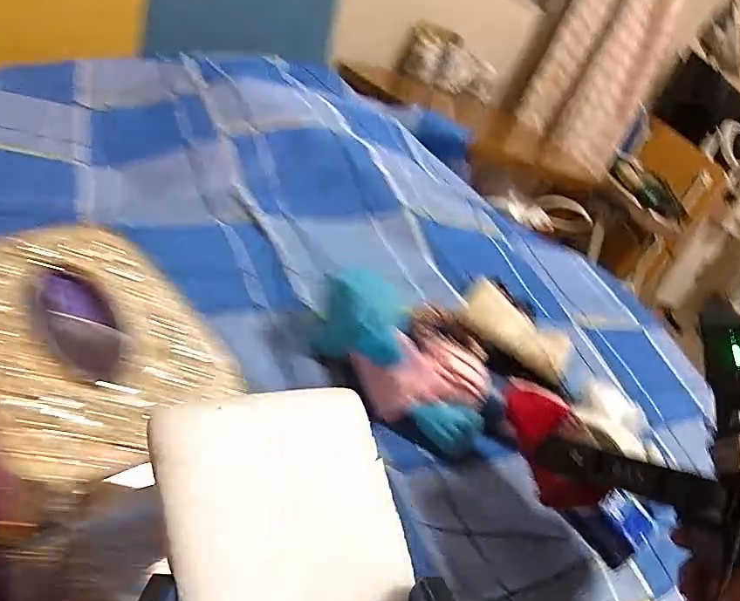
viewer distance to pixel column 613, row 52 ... 146 centimeters
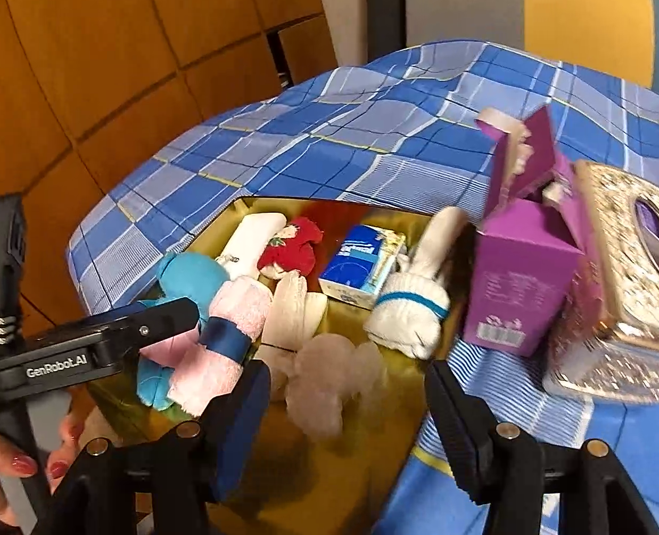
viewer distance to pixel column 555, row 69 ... 48 centimeters
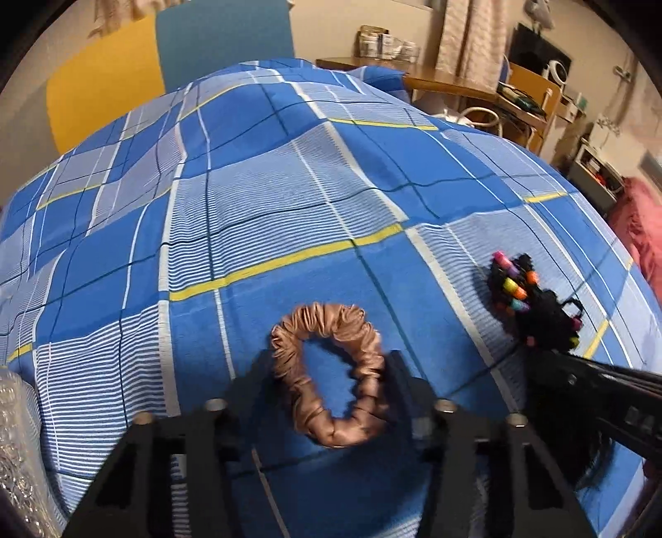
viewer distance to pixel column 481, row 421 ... 7 centimeters
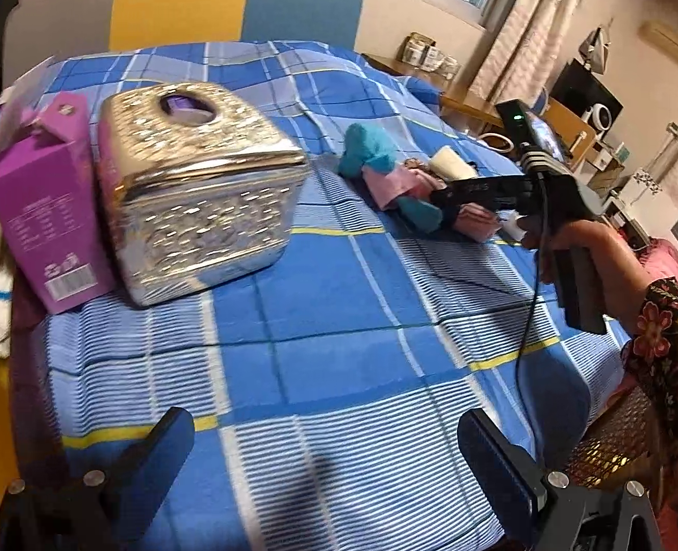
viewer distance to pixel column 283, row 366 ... 19 centimeters
